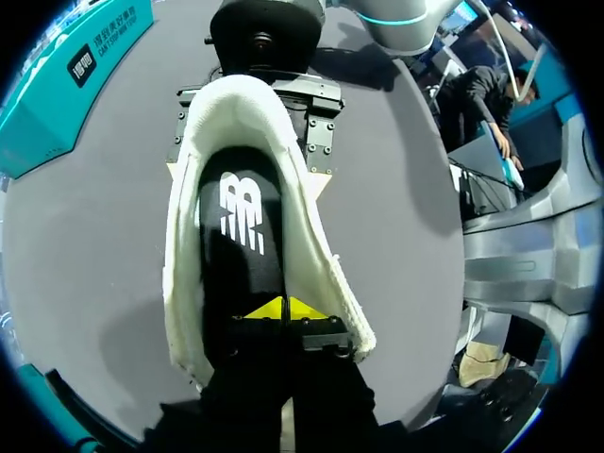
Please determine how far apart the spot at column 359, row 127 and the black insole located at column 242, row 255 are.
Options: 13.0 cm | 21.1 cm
21.1 cm
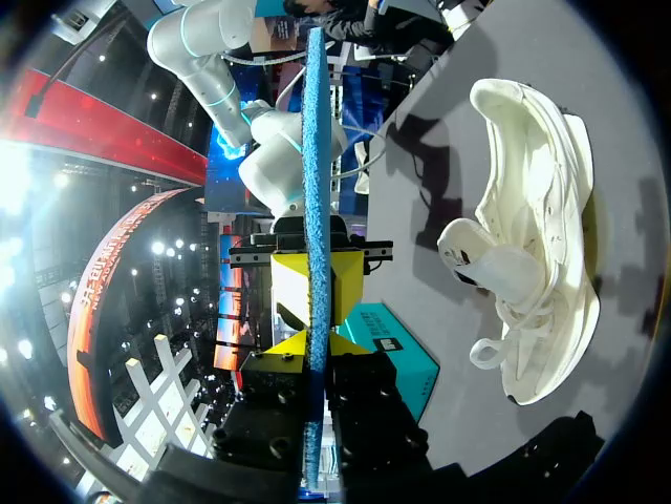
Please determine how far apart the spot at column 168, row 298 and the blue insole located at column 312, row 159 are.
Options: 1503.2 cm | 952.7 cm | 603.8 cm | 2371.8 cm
603.8 cm
